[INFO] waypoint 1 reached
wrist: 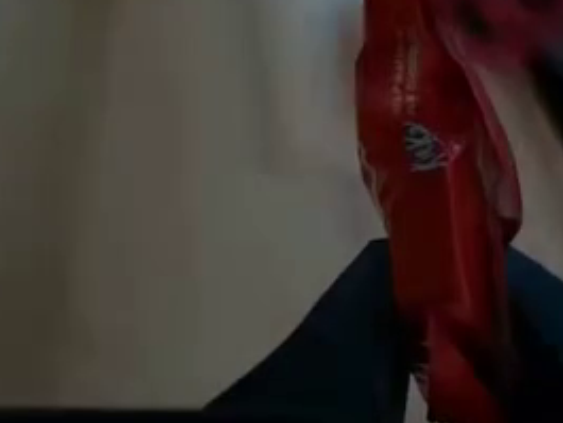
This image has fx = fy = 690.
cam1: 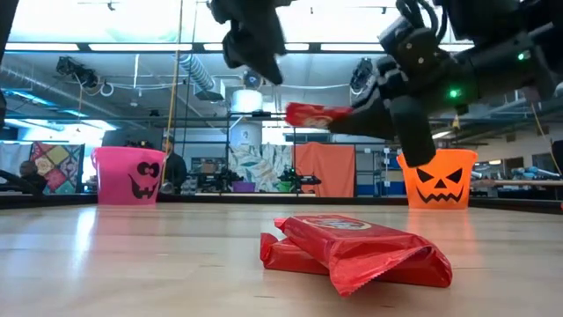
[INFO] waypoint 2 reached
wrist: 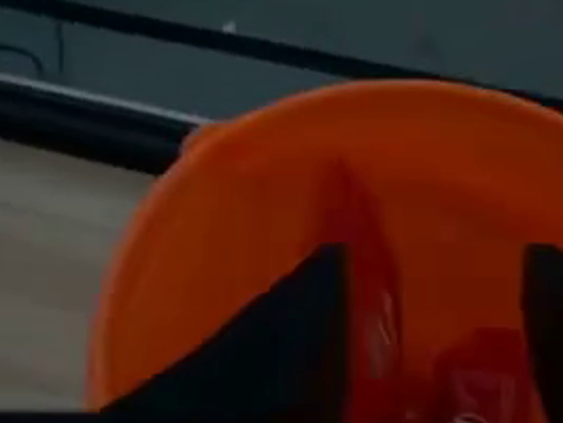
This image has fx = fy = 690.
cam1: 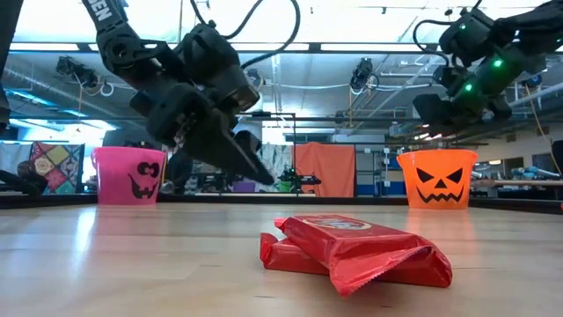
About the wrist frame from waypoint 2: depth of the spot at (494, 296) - 212 millimeters
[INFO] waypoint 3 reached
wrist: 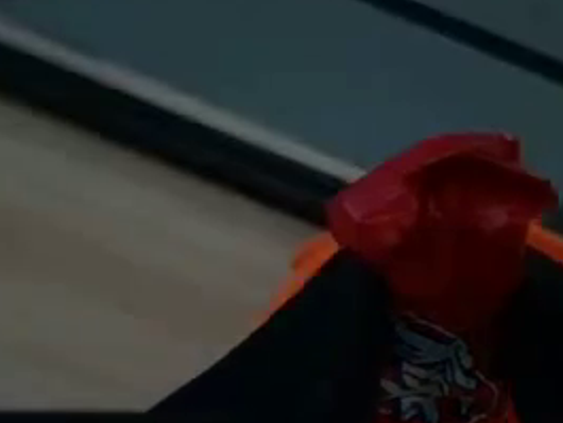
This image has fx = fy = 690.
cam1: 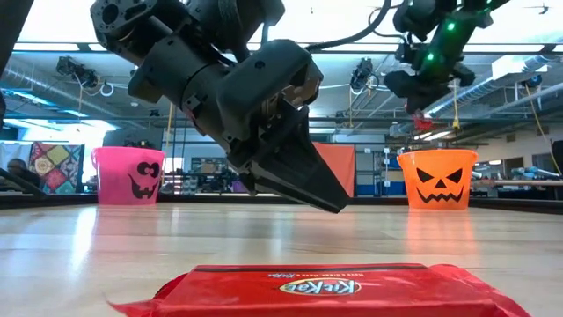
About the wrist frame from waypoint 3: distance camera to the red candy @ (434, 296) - 91 millimeters
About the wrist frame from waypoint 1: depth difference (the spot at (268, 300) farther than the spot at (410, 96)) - 161 millimeters
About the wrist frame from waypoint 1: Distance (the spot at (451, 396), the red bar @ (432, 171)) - 27 millimeters
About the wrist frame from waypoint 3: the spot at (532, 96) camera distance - 1472 millimeters
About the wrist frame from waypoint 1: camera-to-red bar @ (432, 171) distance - 87 millimeters
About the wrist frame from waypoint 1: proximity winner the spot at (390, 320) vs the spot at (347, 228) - the spot at (390, 320)
